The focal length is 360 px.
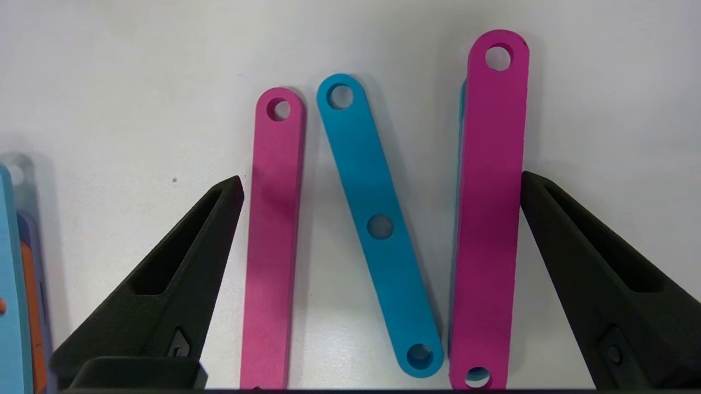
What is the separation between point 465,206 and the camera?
4.80 inches

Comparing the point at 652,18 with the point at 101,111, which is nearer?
the point at 652,18

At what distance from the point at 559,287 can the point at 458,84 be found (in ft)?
0.257

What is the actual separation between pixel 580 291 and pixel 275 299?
10.0 cm

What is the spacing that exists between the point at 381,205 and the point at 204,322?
0.070m

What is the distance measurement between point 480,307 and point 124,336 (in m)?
0.104

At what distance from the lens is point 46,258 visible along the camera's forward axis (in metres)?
0.154

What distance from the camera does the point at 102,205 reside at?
150 mm

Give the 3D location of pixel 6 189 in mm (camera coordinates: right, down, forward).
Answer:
(-139, -5, 142)

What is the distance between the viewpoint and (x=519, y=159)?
4.72 inches

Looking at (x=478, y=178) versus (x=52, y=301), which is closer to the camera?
(x=478, y=178)

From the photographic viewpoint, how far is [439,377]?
0.137 meters

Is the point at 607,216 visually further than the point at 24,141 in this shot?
No

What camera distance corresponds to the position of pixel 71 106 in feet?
0.492

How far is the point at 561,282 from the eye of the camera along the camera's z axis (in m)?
0.099

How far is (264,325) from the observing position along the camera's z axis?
0.137 metres

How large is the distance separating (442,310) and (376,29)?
111 millimetres

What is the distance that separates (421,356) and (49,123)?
0.182 m

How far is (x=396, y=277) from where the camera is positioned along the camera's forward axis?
0.132m

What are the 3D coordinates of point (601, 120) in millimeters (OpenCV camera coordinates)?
(91, -30, 129)

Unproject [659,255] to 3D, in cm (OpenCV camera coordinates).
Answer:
(11.1, 1.9, 12.8)
